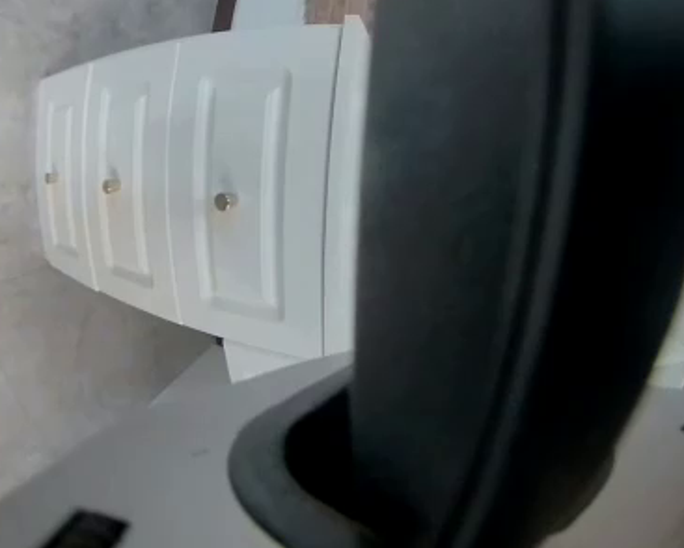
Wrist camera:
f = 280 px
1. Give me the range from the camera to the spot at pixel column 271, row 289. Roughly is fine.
0.33 m
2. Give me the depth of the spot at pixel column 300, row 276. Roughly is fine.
0.32 m
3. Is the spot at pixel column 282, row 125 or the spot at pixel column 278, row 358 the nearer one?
The spot at pixel column 282, row 125
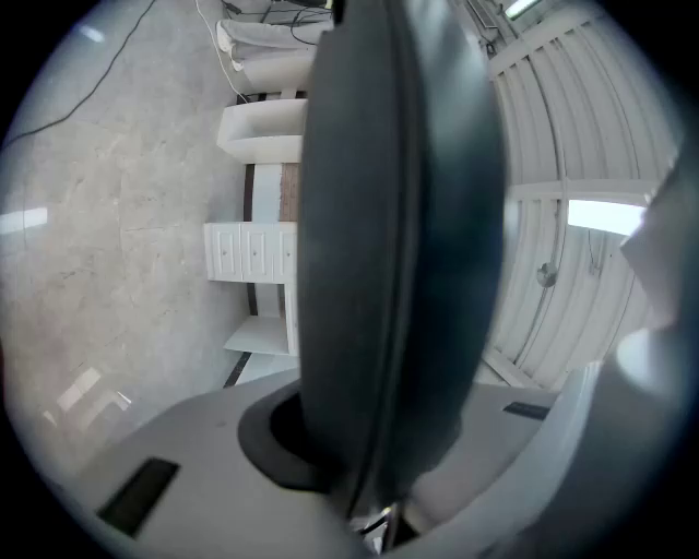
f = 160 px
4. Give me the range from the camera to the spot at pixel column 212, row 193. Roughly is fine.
0.86 m
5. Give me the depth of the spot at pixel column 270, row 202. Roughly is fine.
1.33 m
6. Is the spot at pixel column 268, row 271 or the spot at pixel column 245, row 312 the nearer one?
The spot at pixel column 268, row 271
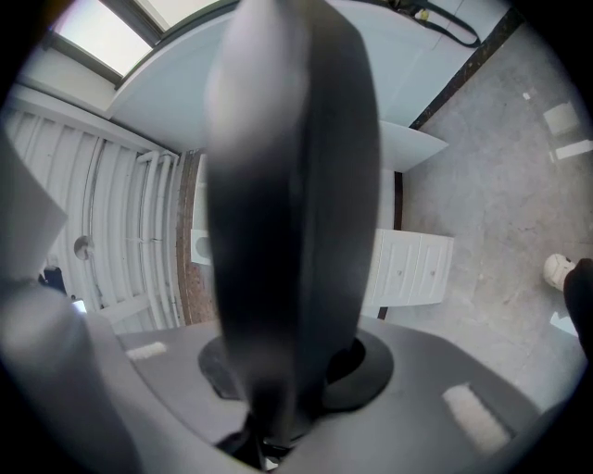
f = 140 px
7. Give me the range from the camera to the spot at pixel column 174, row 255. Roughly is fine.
1.36 m
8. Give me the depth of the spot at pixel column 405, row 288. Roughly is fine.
0.57 m
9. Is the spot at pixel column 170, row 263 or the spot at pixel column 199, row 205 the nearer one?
The spot at pixel column 199, row 205
